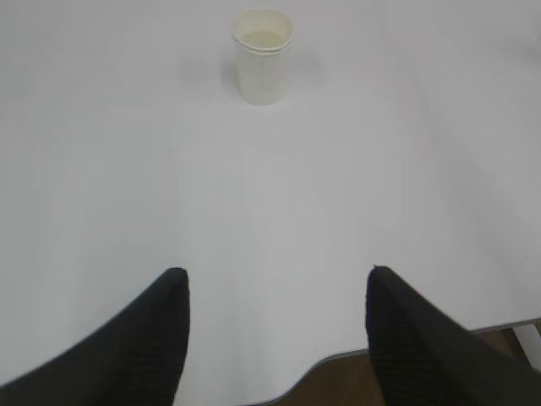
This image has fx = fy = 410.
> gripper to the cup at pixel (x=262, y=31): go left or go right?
left
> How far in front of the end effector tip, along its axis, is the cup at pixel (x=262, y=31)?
419 millimetres
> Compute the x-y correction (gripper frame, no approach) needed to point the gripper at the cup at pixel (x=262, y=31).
left: 15 millimetres, up: 69 millimetres
